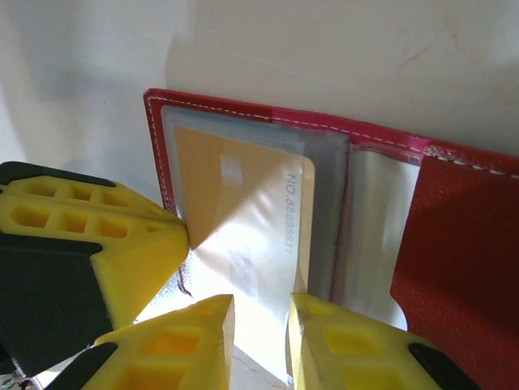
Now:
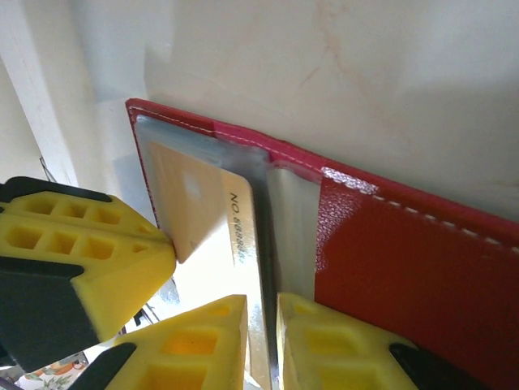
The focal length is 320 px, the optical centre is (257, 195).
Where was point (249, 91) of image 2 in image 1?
[327, 74]
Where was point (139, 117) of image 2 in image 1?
[163, 107]
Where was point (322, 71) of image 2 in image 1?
[432, 52]
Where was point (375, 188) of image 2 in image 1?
[493, 163]
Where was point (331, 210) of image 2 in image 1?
[431, 190]
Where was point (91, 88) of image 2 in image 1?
[76, 79]
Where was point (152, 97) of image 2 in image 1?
[176, 85]
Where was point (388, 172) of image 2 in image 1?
[501, 148]
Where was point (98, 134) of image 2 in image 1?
[79, 131]
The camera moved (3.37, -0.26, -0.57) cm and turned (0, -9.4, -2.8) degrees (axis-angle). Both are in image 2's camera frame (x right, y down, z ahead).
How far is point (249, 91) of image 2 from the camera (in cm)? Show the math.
In image 1: (327, 74)
Lens distortion: small
Corrected for the turn = (327, 74) rotated by (0, 9.4, 2.8) degrees = (391, 73)
Shift in x = 391 − 249 = 142 px
Pixels from centre = 391 − 257 = 134 px
Depth = (focal length × move right − pixels from centre × move ahead) / shift = (320 × 3.37 − 134 × (-0.57)) / 142 = (1078.4 − (-76.38)) / 142 = 1154.78 / 142 = 8.1 cm
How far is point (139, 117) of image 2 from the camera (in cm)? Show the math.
In image 1: (163, 107)
Lens distortion: small
Corrected for the turn = (163, 107) rotated by (0, 9.4, 2.8) degrees = (222, 107)
Shift in x = 222 − 139 = 83 px
Pixels from centre = 222 − 257 = -35 px
Depth = (focal length × move right − pixels from centre × move ahead) / shift = (320 × 3.37 − (-35) × (-0.57)) / 83 = (1078.4 − 19.95) / 83 = 1058.45 / 83 = 12.8 cm
